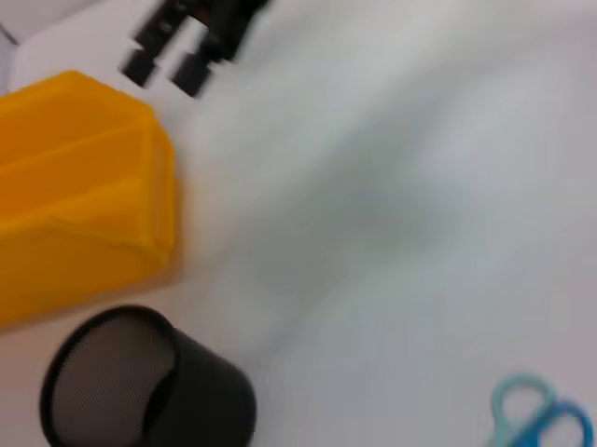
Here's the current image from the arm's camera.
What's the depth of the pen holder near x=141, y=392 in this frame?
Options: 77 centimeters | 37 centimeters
37 centimeters
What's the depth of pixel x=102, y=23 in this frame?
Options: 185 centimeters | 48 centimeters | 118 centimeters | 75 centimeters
75 centimeters
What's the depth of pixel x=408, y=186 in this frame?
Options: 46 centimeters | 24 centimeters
46 centimeters
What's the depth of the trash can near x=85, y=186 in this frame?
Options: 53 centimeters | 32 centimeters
53 centimeters
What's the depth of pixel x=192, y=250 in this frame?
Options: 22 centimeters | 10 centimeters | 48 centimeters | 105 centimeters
48 centimeters
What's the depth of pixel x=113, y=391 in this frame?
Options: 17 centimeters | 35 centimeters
35 centimeters
